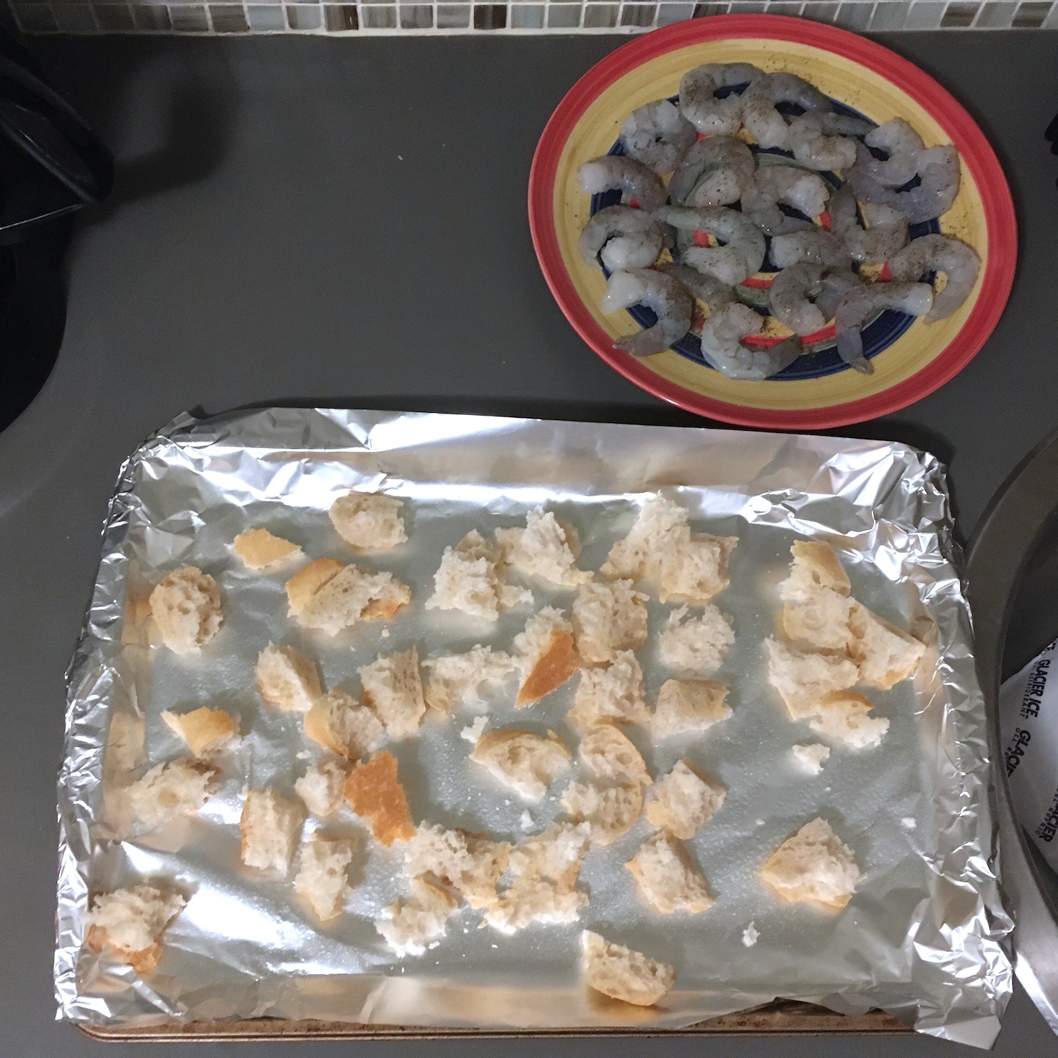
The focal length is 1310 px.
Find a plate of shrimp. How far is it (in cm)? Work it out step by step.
Location: (770, 222)
Opposite edges: (533, 159), (1007, 286)
Apparent size = sqrt((1007 - 533)^2 + (286 - 159)^2) = 491 px
True size ≈ 26.2 cm
Distance from the camera = focal length * true size / apparent size = 1310 * 26.2 / 491 = 69.9 cm
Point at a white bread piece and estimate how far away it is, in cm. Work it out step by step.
Location: (458, 862)
Opposite edges: (408, 844), (499, 876)
Apparent size = sqrt((499 - 408)^2 + (876 - 844)^2) = 96 px
True size ≈ 4.6 cm
Distance from the camera = focal length * true size / apparent size = 1310 * 4.6 / 96 = 62.8 cm
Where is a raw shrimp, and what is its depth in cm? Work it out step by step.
Location: (919, 195)
Opposite edges: (851, 186), (958, 182)
Apparent size = sqrt((958 - 851)^2 + (186 - 182)^2) = 107 px
True size ≈ 5.8 cm
Distance from the camera = focal length * true size / apparent size = 1310 * 5.8 / 107 = 71.0 cm
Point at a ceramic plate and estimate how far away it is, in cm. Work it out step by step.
Location: (851, 91)
Opposite edges: (551, 120), (994, 320)
Apparent size = sqrt((994 - 551)^2 + (320 - 120)^2) = 486 px
True size ≈ 26.1 cm
Distance from the camera = focal length * true size / apparent size = 1310 * 26.1 / 486 = 70.4 cm
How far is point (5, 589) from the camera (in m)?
0.65
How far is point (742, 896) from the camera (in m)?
0.63
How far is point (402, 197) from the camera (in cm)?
73.1
